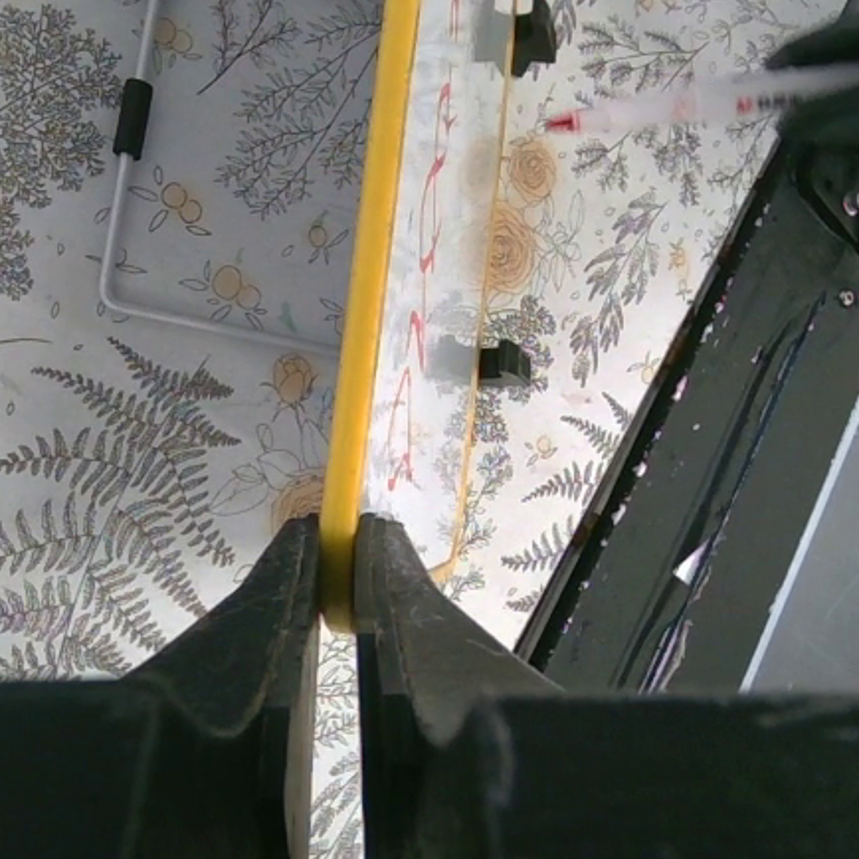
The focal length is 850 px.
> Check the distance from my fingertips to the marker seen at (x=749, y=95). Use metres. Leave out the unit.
0.147
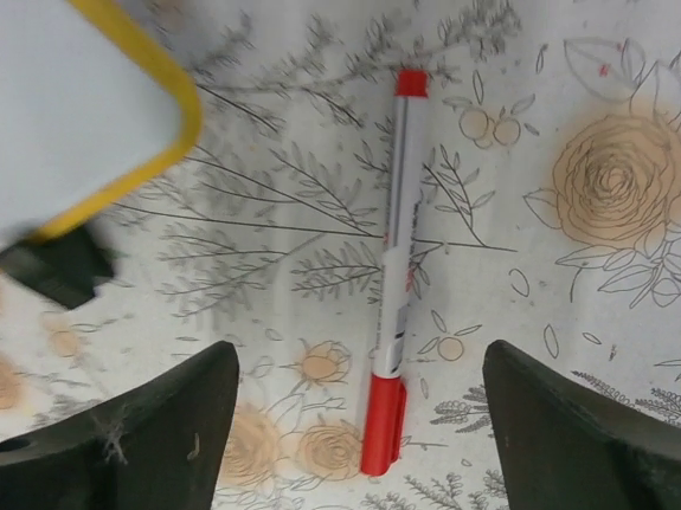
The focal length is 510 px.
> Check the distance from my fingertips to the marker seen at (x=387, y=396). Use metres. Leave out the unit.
0.043
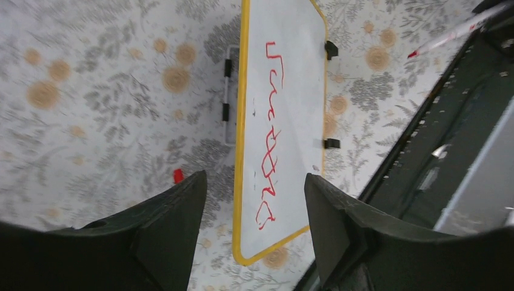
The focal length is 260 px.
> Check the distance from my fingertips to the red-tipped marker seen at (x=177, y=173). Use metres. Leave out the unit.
0.255
